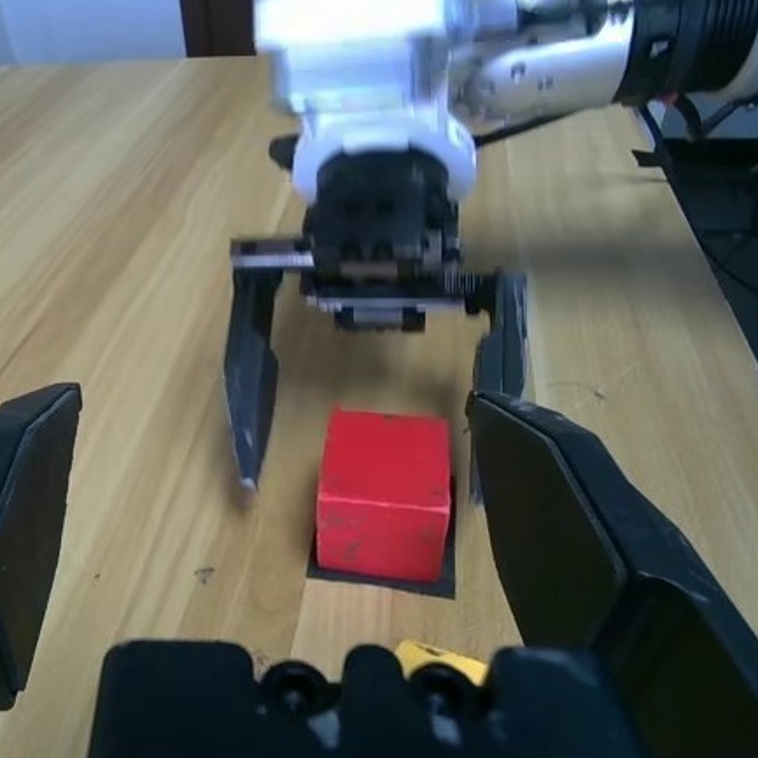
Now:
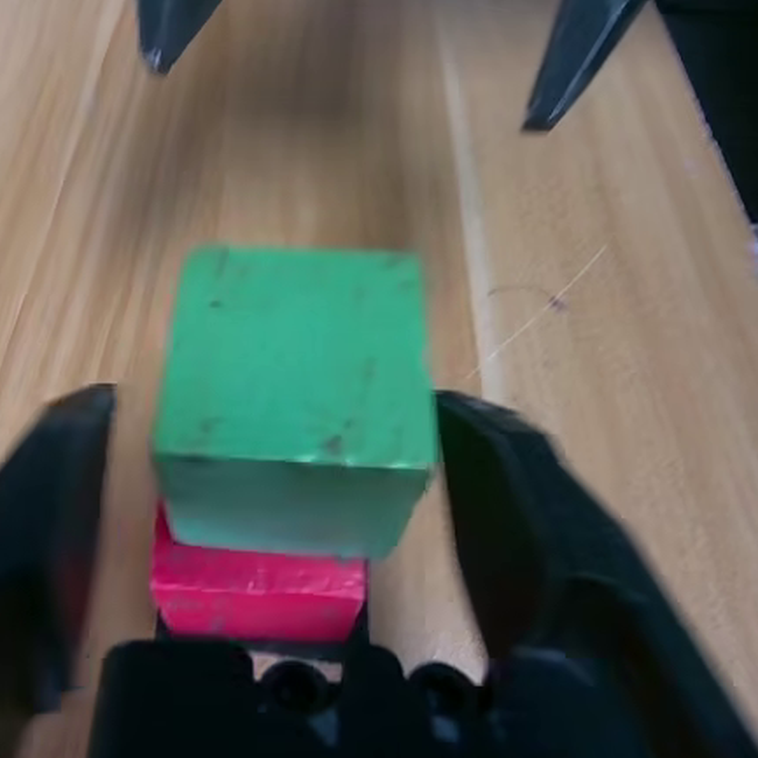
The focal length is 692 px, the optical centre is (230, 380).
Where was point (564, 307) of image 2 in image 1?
[603, 397]
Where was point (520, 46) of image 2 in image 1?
[579, 233]
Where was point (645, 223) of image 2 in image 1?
[670, 348]
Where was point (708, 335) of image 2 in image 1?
[715, 420]
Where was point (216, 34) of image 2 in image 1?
hidden
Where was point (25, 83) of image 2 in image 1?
[218, 248]
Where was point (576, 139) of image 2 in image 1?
[619, 293]
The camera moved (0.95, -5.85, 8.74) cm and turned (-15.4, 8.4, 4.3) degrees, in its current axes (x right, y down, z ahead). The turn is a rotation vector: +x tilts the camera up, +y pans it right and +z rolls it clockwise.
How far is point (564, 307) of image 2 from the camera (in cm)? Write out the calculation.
In image 1: (603, 397)
Lens distortion: small
Without the rotation = (603, 397) rotated by (15.4, -8.4, -4.3) degrees = (484, 189)
Shift in y = 189 - 307 = -118 px
Pixels from centre = 189 - 380 = -191 px
Depth = (focal length · move down - pixels from centre · move ahead) / shift = (692 · (-5.85) - (-191) · 8.74) / (-118) = (-4048.2 - (-1669.34)) / (-118) = -2378.86 / (-118) = 20.2 cm
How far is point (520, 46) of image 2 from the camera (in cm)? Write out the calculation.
In image 1: (579, 233)
Lens distortion: small
Without the rotation = (579, 233) rotated by (15.4, -8.4, -4.3) degrees = (468, 14)
Shift in x = 468 - 520 = -52 px
Pixels from centre = 468 - 230 = 238 px
Depth = (focal length · move right - pixels from centre · move ahead) / shift = (692 · 0.95 - 238 · 8.74) / (-52) = (657.4 - 2080.12) / (-52) = -1422.72 / (-52) = 27.4 cm
